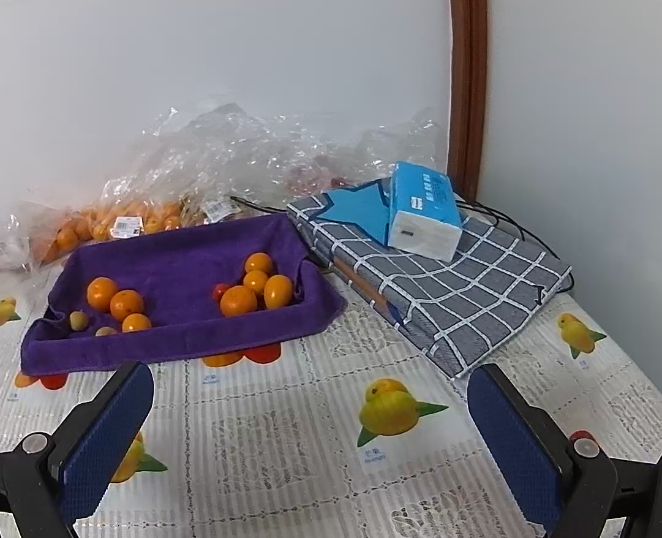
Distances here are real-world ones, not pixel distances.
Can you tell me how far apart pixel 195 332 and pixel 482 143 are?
0.64 meters

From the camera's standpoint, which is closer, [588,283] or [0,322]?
[0,322]

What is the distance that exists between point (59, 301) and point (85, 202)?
0.944 ft

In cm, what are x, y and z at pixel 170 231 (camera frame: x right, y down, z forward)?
(-22.9, -5.3, 50.2)

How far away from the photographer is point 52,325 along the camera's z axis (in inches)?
13.82

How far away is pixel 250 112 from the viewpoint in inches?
23.83

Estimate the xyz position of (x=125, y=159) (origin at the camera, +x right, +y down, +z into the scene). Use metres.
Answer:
(-0.359, -0.190, 0.569)

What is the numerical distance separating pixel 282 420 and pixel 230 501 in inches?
3.47

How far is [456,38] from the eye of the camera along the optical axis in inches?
23.67

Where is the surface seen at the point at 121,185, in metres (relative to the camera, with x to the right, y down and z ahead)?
(-0.361, -0.142, 0.568)

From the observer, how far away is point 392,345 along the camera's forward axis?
0.38 meters

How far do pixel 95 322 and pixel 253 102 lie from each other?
43.9 centimetres

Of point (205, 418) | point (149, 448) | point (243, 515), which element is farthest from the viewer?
point (205, 418)

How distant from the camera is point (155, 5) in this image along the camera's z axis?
0.45m

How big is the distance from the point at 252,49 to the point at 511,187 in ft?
1.73

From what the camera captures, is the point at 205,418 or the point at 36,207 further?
the point at 36,207

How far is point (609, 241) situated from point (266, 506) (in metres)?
0.55

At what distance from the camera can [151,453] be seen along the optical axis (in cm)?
26.8

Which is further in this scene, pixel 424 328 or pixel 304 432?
pixel 424 328

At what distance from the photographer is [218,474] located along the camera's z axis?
10.09 inches

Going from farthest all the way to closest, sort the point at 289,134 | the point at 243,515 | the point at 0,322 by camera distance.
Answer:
the point at 289,134 → the point at 0,322 → the point at 243,515

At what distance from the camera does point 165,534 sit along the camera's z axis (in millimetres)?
210

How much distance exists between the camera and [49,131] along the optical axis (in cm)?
50.2
